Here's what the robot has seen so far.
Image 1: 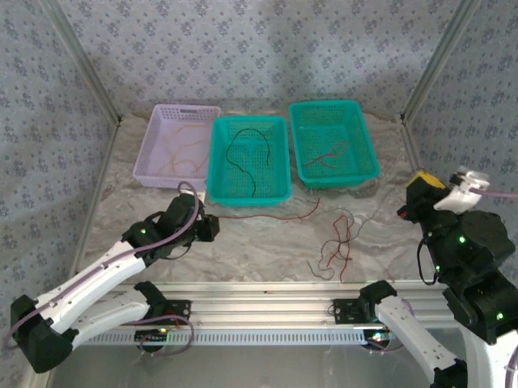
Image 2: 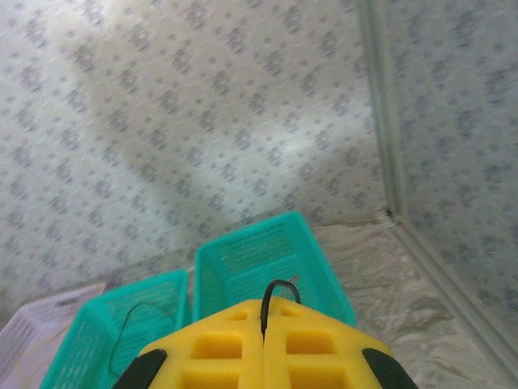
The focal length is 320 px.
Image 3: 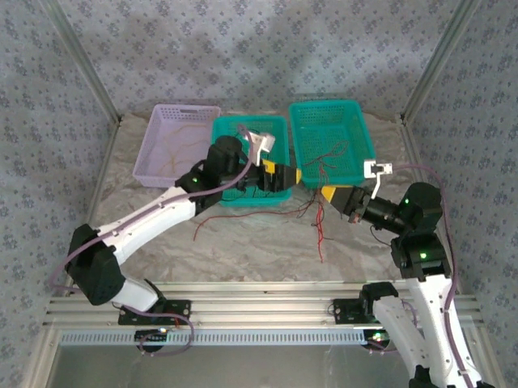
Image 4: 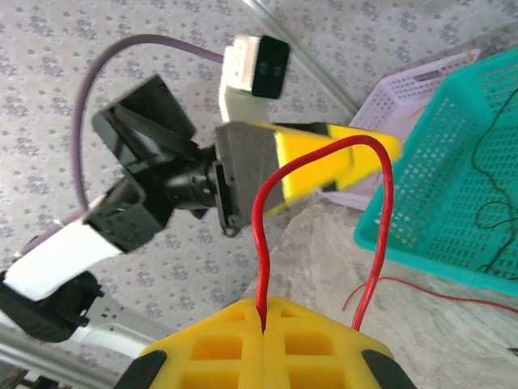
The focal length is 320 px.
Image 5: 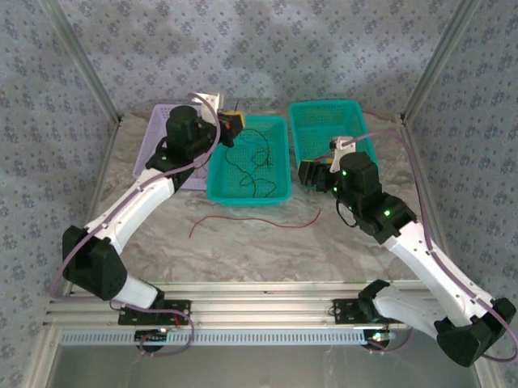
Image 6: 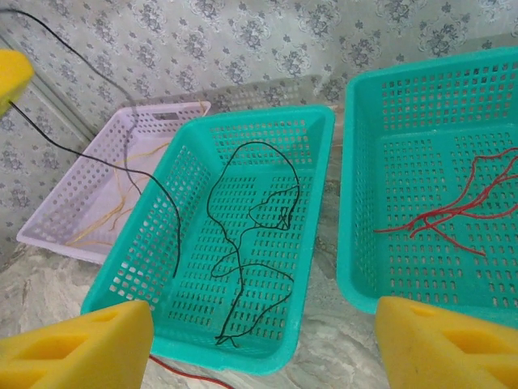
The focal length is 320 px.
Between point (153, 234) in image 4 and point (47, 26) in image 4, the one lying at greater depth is point (47, 26) in image 4.
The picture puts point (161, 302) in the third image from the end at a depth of 32.3 inches.
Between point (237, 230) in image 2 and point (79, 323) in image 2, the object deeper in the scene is point (237, 230) in image 2.
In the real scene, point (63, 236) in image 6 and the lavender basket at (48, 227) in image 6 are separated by 1.3 inches, point to point.
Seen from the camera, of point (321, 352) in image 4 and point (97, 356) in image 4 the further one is point (97, 356) in image 4.
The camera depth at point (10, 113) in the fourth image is 26.6 inches.
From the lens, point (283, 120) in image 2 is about 27.6 inches away.
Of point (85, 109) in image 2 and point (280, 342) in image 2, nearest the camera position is point (280, 342) in image 2.
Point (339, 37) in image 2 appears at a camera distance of 24.8 inches.
